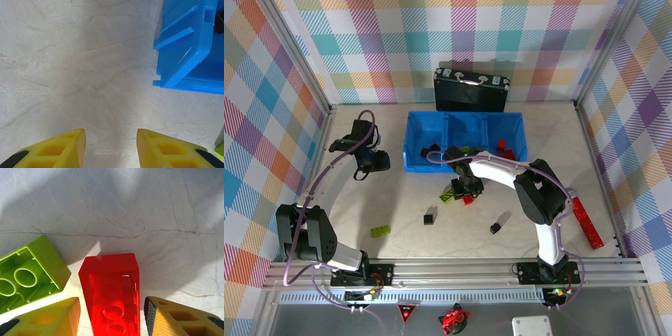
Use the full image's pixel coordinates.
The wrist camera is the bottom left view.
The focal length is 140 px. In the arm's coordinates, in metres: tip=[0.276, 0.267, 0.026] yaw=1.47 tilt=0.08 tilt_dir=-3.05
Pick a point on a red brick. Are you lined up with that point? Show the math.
Red brick: at (110, 287)
Going straight down, the gripper lands at: (112, 304)
Offset right in the picture ≈ -0.001 m
Offset up in the picture ≈ 0.019 m
Picture right, in the arm's axes = (cos(yaw), sin(yaw)) = (cos(1.47), sin(1.47)) = (0.101, 0.995)
Picture up, in the arm's axes = (-sin(yaw), cos(yaw)) = (-0.995, 0.101)
Move = offset right × picture right + offset up × picture up = -0.001 × (0.101, 0.995) + 0.019 × (-0.995, 0.101) = (-0.019, 0.001) m
Goal = tip + move = (0.276, 0.267) + (-0.019, 0.001) = (0.257, 0.268) m
Distance to move = √((-0.019)² + 0.001²) = 0.019 m
Lined up (within 0.02 m)? 0.019 < 0.02, so yes
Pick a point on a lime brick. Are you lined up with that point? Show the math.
Lime brick: at (31, 273)
Going straight down, the gripper lands at: (112, 304)
Offset right in the picture ≈ -0.047 m
Offset up in the picture ≈ 0.026 m
Picture right, in the arm's axes = (cos(yaw), sin(yaw)) = (cos(1.47), sin(1.47)) = (0.101, 0.995)
Picture up, in the arm's axes = (-sin(yaw), cos(yaw)) = (-0.995, 0.101)
Move = offset right × picture right + offset up × picture up = -0.047 × (0.101, 0.995) + 0.026 × (-0.995, 0.101) = (-0.031, -0.044) m
Goal = tip + move = (0.276, 0.267) + (-0.031, -0.044) = (0.245, 0.223) m
Distance to move = √((-0.031)² + (-0.044)²) = 0.054 m
Lined up (within 0.02 m)? 0.054 ≥ 0.02, so no
